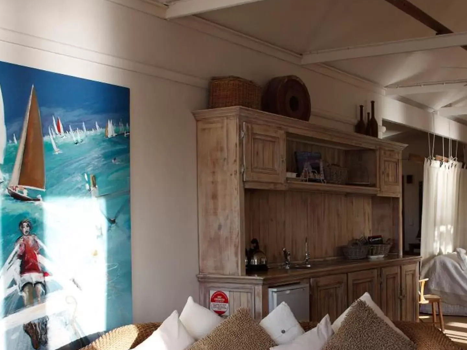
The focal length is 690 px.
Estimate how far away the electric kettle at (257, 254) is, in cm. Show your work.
Edge pixels: (254, 238), (257, 271)
Physical span ≈ 25.7 cm
Apparent span = √((257 - 254)² + (271 - 238)²) = 33 px
Distance from the camera = focal length × physical span / apparent span = 690 × 25.7 / 33 = 537.4 cm
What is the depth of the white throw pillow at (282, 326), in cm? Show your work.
Edge pixels: (271, 311), (293, 340)
Physical span ≈ 21.0 cm
Apparent span = √((293 - 271)² + (340 - 311)²) = 36 px
Distance from the camera = focal length × physical span / apparent span = 690 × 21.0 / 36 = 402.5 cm
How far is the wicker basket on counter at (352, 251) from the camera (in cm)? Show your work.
Edge pixels: (340, 250), (368, 250)
Physical span ≈ 27.5 cm
Apparent span = 368 - 340 = 28 px
Distance from the camera = focal length × physical span / apparent span = 690 × 27.5 / 28 = 677.7 cm
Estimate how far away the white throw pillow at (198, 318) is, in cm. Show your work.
Edge pixels: (188, 297), (221, 322)
Physical span ≈ 24.0 cm
Apparent span = √((221 - 188)² + (322 - 297)²) = 41 px
Distance from the camera = focal length × physical span / apparent span = 690 × 24.0 / 41 = 403.9 cm
